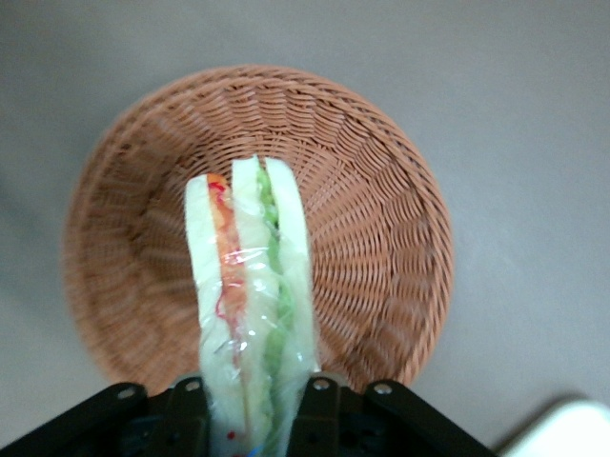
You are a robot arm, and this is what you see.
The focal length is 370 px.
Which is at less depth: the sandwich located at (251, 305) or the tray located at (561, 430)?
the sandwich

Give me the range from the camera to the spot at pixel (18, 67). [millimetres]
311 millimetres

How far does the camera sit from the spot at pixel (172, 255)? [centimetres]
31.4 centimetres

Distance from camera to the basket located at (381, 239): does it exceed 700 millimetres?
no

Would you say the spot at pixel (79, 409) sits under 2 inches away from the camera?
no

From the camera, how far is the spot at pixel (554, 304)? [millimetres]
320 millimetres

